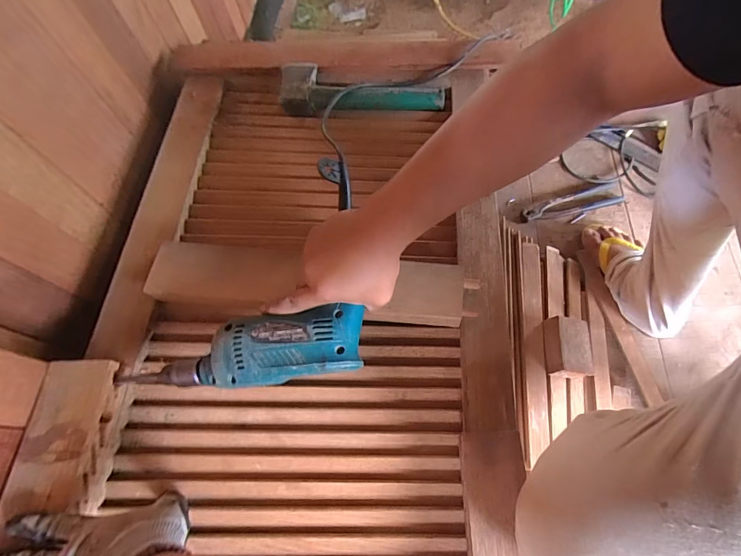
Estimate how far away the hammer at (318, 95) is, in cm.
61.6
